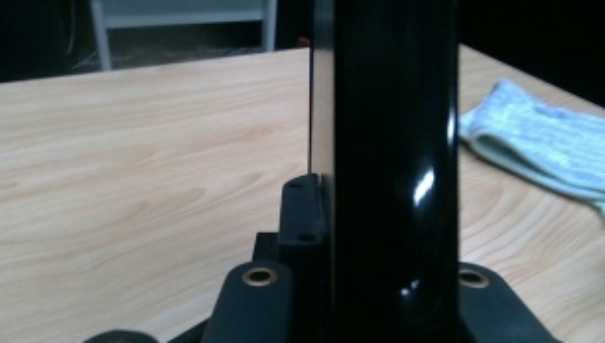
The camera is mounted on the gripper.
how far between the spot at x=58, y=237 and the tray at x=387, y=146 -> 0.268 metres
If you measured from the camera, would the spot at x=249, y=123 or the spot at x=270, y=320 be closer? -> the spot at x=270, y=320
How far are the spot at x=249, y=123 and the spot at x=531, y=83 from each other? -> 0.398 metres
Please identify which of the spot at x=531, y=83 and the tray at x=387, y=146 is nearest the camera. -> the tray at x=387, y=146
